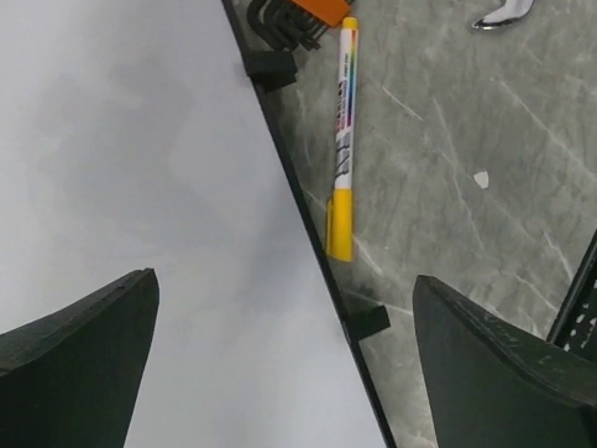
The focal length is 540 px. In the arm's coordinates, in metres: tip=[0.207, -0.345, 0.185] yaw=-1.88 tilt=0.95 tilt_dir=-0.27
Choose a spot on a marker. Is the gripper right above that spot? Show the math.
Marker: at (340, 204)
Spot straight below the gripper: (305, 272)
Offset right in the picture ≈ 0.018 m
Offset up in the picture ≈ 0.038 m
Picture right, in the arm's axes = (cos(yaw), sin(yaw)) = (cos(-1.88), sin(-1.88)) = (-0.304, -0.953)
Picture up, in the arm's axes = (-sin(yaw), cos(yaw)) = (0.953, -0.304)
Move = offset right * picture right + offset up * picture up = 0.018 * (-0.304, -0.953) + 0.038 * (0.953, -0.304) = (0.031, -0.029) m
New position = tip + move = (0.207, -0.345) + (0.031, -0.029) = (0.238, -0.374) m
Length of the move = sqrt(0.031^2 + (-0.029)^2) = 0.042 m
Lined up (within 0.02 m)? 0.042 >= 0.02, so no
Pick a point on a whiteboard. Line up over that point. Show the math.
Whiteboard: at (27, 146)
Spot straight below the gripper: (305, 272)
Offset right in the picture ≈ -0.120 m
Offset up in the picture ≈ 0.055 m
Picture right, in the arm's axes = (cos(yaw), sin(yaw)) = (cos(-1.88), sin(-1.88)) = (-0.304, -0.953)
Picture up, in the arm's axes = (-sin(yaw), cos(yaw)) = (0.953, -0.304)
Move = offset right * picture right + offset up * picture up = -0.120 * (-0.304, -0.953) + 0.055 * (0.953, -0.304) = (0.089, 0.098) m
New position = tip + move = (0.207, -0.345) + (0.089, 0.098) = (0.296, -0.247) m
Length of the move = sqrt(0.089^2 + 0.098^2) = 0.132 m
Lined up before the move (within 0.02 m)? 0.132 >= 0.02, so no
